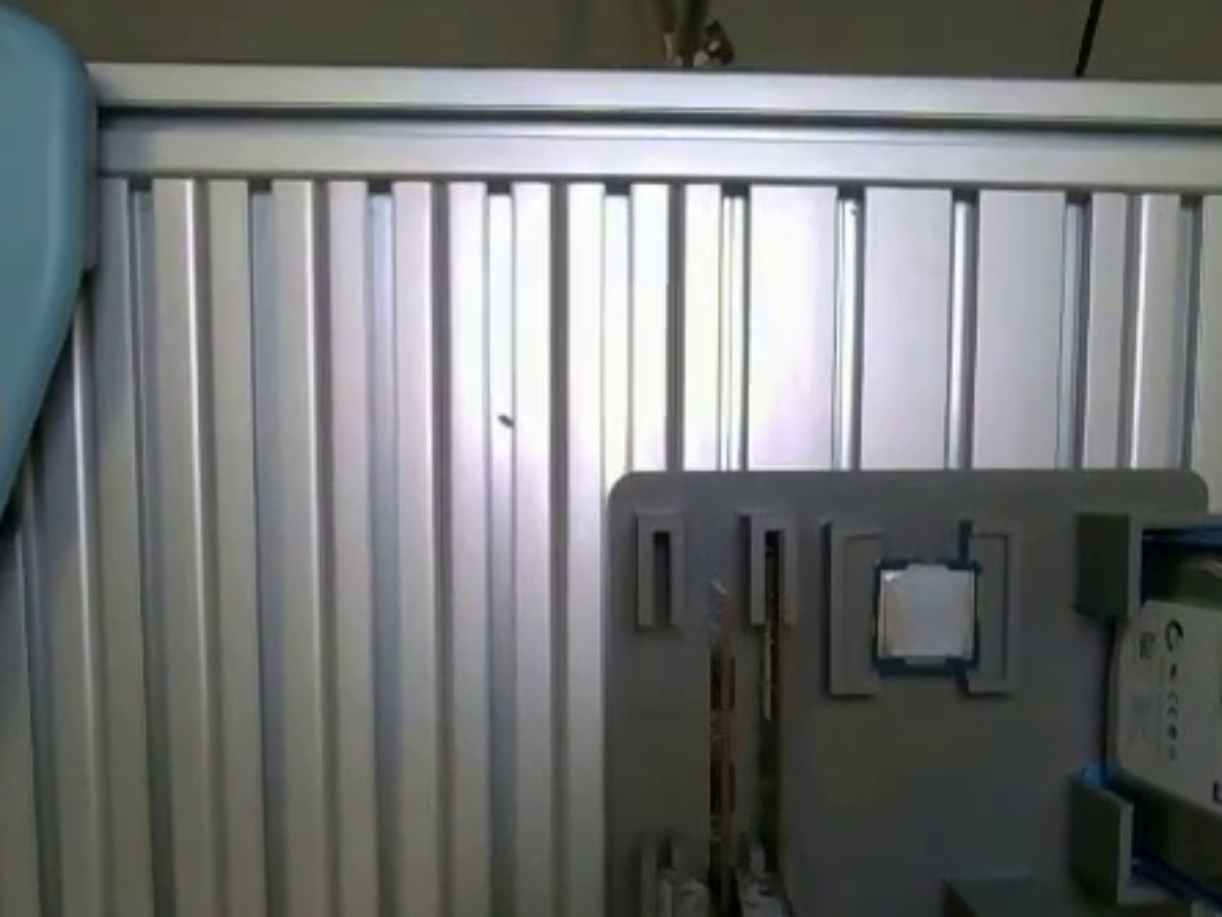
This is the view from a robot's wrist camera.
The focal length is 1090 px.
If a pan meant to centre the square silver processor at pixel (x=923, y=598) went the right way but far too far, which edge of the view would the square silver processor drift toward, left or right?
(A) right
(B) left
B
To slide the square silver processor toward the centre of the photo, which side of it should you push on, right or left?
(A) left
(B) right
B
